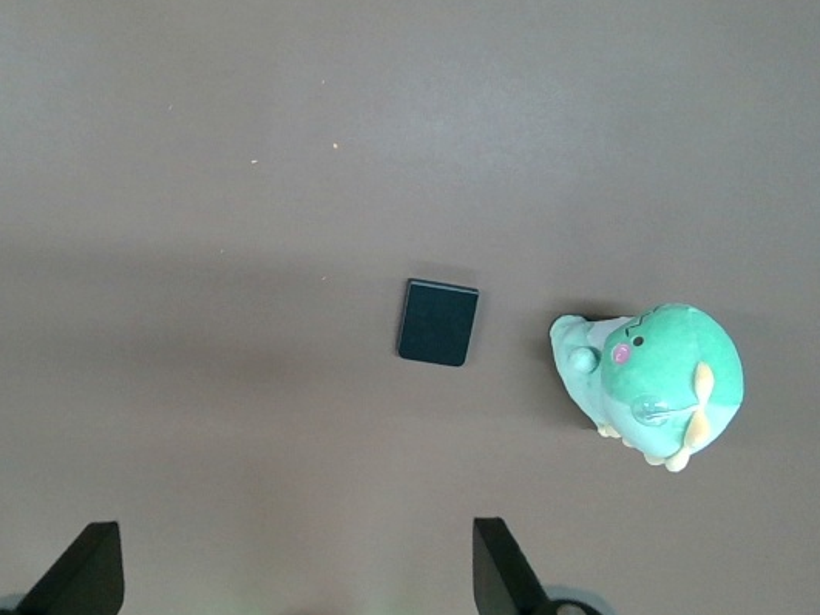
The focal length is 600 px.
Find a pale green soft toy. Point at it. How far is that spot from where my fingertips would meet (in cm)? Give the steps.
Where the fingertips would meet: pixel (297, 530), depth ≈ 16.4 cm
Pale green soft toy: pixel (653, 376), depth ≈ 45.7 cm
Ahead = object depth - fingertip depth = 45.7 - 16.4 = 29.3 cm
Right of the fingertips ≈ 25.4 cm
Down from the fingertips ≈ -1.1 cm
Straight-line distance = sqrt(ahead^2 + right^2 + down^2) = sqrt(29.3^2 + 25.4^2 + (-1.1)^2) = 38.8 cm
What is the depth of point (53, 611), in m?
0.11
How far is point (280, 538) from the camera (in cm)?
69.3
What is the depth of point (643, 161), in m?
0.58
